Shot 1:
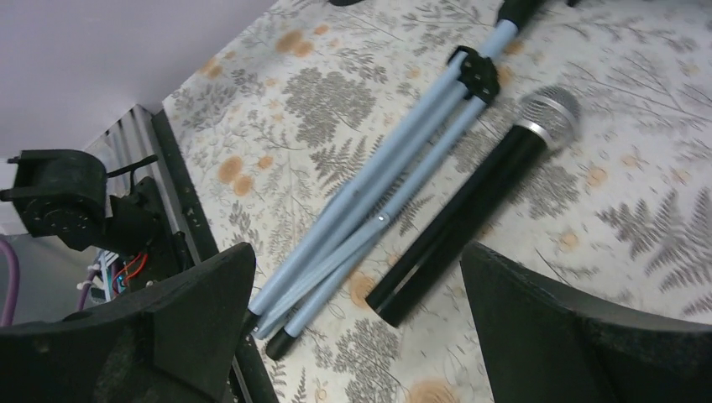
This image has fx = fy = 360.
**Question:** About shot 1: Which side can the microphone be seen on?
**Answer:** right

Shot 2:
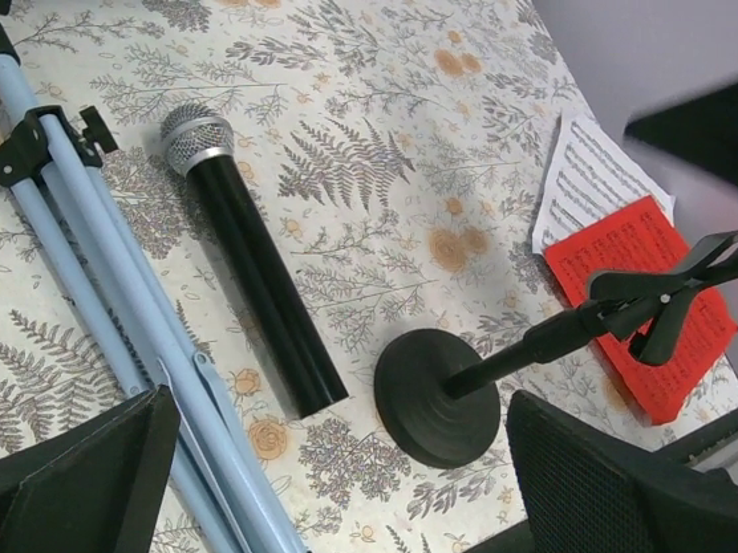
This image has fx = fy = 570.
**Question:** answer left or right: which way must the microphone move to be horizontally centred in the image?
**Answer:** right

